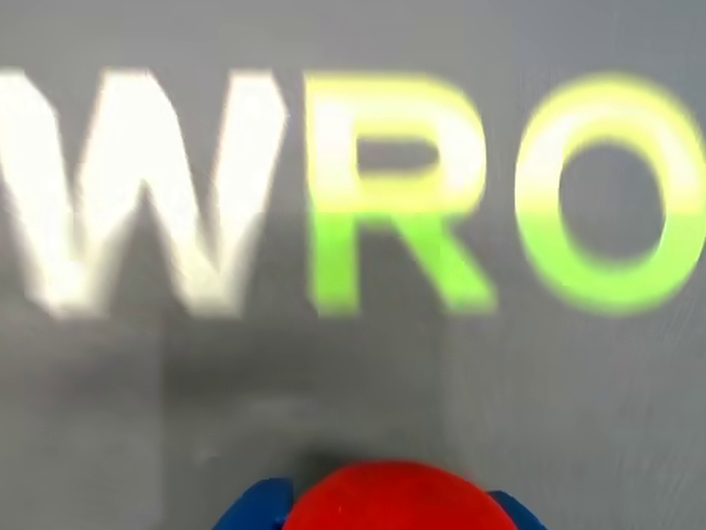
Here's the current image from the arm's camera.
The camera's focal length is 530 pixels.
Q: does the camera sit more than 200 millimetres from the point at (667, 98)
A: no
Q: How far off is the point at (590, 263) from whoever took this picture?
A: approx. 118 millimetres
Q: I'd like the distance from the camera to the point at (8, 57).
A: approx. 102 millimetres
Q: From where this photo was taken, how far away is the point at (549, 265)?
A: approx. 116 millimetres
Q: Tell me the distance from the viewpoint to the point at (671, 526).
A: approx. 121 millimetres
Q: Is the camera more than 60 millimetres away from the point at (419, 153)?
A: yes
